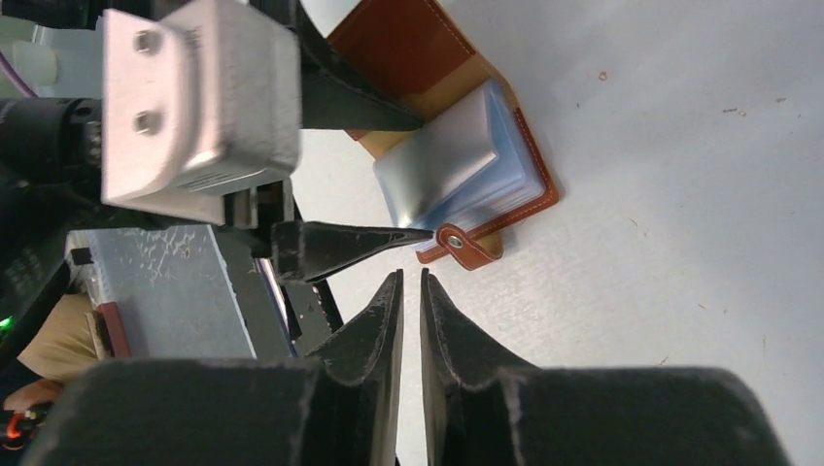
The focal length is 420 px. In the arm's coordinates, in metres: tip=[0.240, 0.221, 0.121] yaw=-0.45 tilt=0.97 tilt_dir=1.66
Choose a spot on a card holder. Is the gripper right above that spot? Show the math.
Card holder: at (398, 41)
Spot straight below the gripper: (530, 245)
Gap right in the picture ≈ -0.047 m
Gap up in the picture ≈ 0.105 m
Picture right, in the arm's axes = (cos(yaw), sin(yaw)) = (cos(-0.45), sin(-0.45)) = (0.900, -0.435)
Picture up, in the arm's axes = (-sin(yaw), cos(yaw)) = (0.435, 0.900)
Move = gap right × picture right + gap up × picture up = -0.047 × (0.900, -0.435) + 0.105 × (0.435, 0.900) = (0.003, 0.115) m
Goal = tip + move = (0.240, 0.221) + (0.003, 0.115) = (0.243, 0.336) m
Distance to move = √(0.003² + 0.115²) = 0.115 m
Lined up (within 0.02 m)? 0.115 ≥ 0.02, so no
